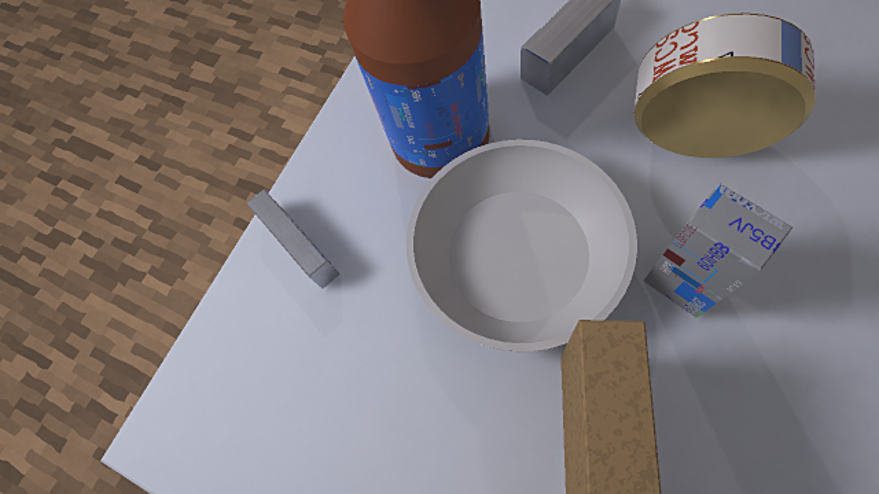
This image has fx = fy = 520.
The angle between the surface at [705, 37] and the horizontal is 27 degrees.
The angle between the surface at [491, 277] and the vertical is 90 degrees.
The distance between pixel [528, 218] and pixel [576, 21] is 13.1 centimeters.
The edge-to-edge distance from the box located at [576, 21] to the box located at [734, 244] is 12.7 centimeters.
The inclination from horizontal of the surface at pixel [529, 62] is 90 degrees.
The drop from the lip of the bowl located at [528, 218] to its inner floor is 2.5 centimeters.
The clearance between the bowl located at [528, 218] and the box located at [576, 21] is 5.6 centimeters.
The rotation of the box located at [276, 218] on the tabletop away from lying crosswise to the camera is 48 degrees.
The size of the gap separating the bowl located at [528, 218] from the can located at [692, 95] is 3.7 centimeters.
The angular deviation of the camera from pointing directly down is 23 degrees.
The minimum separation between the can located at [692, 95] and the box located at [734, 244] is 6.1 centimeters.
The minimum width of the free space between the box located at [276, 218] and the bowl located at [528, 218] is 4.8 centimeters.
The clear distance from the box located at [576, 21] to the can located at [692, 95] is 4.7 centimeters.
